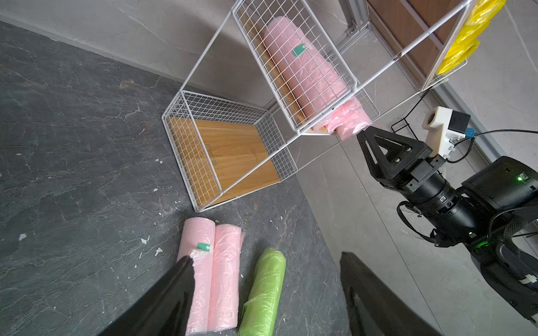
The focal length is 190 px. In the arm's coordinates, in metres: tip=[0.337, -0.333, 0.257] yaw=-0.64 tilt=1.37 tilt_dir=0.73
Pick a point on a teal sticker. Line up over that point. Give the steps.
Teal sticker: at (299, 49)
Spot straight below the gripper: (119, 328)
Gap right in the picture ≈ 0.000 m
Gap up in the picture ≈ 0.219 m
Picture right, in the arm's axes = (cos(yaw), sin(yaw)) = (cos(-0.64), sin(-0.64)) = (0.802, -0.597)
Picture up, in the arm's axes = (-sin(yaw), cos(yaw)) = (0.597, 0.802)
Move = gap right · picture right + gap up · picture up = 0.000 · (0.802, -0.597) + 0.219 · (0.597, 0.802) = (0.131, 0.176) m
Target = tip + move = (0.337, -0.333) + (0.131, 0.176) = (0.468, -0.157) m
Length of the move = √(0.131² + 0.176²) = 0.219 m
Lined up to begin with (within 0.02 m)? 0.219 ≥ 0.02, so no
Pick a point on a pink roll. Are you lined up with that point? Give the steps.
Pink roll: at (199, 228)
Spot straight below the gripper: (119, 328)
Gap right in the picture ≈ 0.040 m
Gap up in the picture ≈ 0.111 m
Picture right, in the arm's axes = (cos(yaw), sin(yaw)) = (cos(-0.64), sin(-0.64)) = (0.802, -0.597)
Picture up, in the arm's axes = (-sin(yaw), cos(yaw)) = (0.597, 0.802)
Move = gap right · picture right + gap up · picture up = 0.040 · (0.802, -0.597) + 0.111 · (0.597, 0.802) = (0.098, 0.065) m
Target = tip + move = (0.337, -0.333) + (0.098, 0.065) = (0.435, -0.268) m
Length of the move = √(0.098² + 0.065²) = 0.118 m
Lined up (within 0.02 m)? 0.118 ≥ 0.02, so no
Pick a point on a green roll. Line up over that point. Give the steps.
Green roll: at (260, 308)
Spot straight below the gripper: (119, 328)
Gap right in the picture ≈ 0.177 m
Gap up in the picture ≈ 0.034 m
Picture right, in the arm's axes = (cos(yaw), sin(yaw)) = (cos(-0.64), sin(-0.64)) = (0.802, -0.597)
Picture up, in the arm's axes = (-sin(yaw), cos(yaw)) = (0.597, 0.802)
Move = gap right · picture right + gap up · picture up = 0.177 · (0.802, -0.597) + 0.034 · (0.597, 0.802) = (0.162, -0.078) m
Target = tip + move = (0.337, -0.333) + (0.162, -0.078) = (0.499, -0.411) m
Length of the move = √(0.162² + (-0.078)²) = 0.180 m
Lined up to begin with (within 0.02 m)? 0.180 ≥ 0.02, so no
